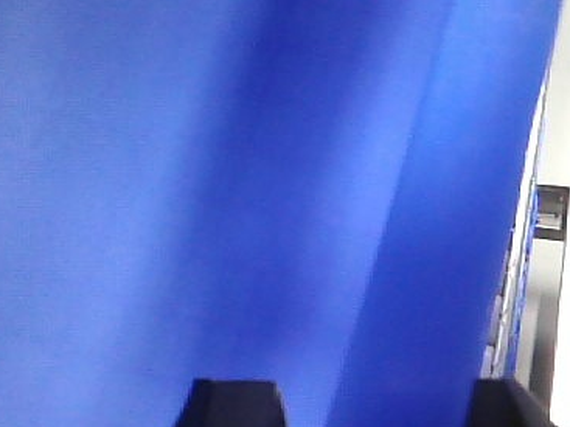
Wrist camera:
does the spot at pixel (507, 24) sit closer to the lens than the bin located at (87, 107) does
yes
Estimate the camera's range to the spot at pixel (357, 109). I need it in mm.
287 millimetres
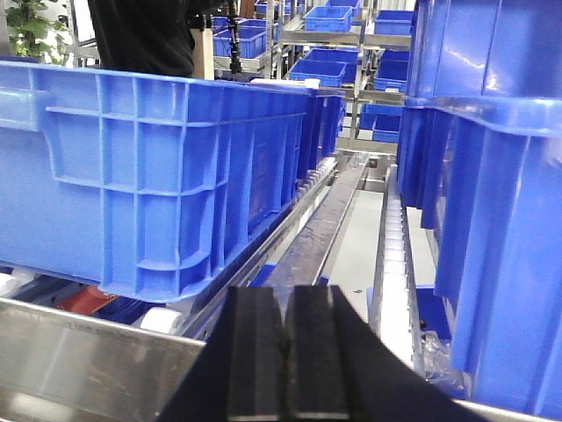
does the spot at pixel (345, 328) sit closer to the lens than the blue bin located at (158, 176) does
yes
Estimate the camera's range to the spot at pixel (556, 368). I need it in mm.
216 millimetres
